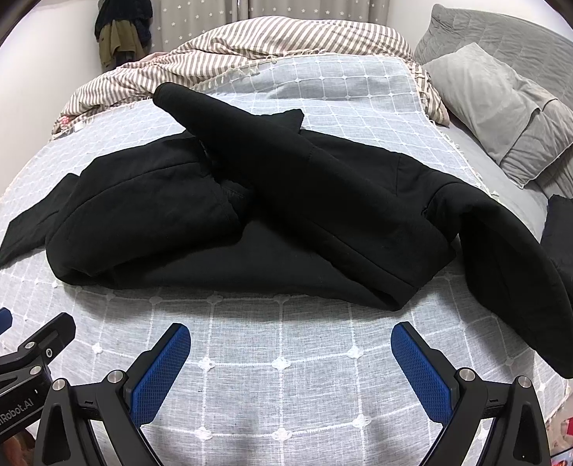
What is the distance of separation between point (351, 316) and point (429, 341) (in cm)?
8.9

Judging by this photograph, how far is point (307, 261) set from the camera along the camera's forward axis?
21.8 centimetres

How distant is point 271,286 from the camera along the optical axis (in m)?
0.205

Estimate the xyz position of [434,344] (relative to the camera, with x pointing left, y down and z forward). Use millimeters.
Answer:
(-147, 108, 186)

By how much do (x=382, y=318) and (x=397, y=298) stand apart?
0.023 meters

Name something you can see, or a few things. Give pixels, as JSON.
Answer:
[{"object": "grey pillow", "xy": [505, 110]}, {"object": "striped blanket", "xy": [291, 36]}]

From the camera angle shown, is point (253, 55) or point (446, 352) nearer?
point (446, 352)

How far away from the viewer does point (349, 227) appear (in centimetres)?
19.8

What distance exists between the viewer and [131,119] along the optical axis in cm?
55.0

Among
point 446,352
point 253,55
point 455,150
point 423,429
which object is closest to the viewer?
point 423,429

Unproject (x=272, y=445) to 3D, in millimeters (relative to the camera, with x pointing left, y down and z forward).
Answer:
(13, 169, 135)

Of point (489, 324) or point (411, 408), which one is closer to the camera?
point (411, 408)

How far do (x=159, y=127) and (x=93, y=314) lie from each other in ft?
1.499

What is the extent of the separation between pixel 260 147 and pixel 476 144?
0.689m

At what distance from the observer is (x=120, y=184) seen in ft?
0.588

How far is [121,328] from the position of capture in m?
0.193

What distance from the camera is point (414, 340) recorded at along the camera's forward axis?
8.2cm

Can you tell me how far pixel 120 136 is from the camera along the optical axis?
0.479 metres
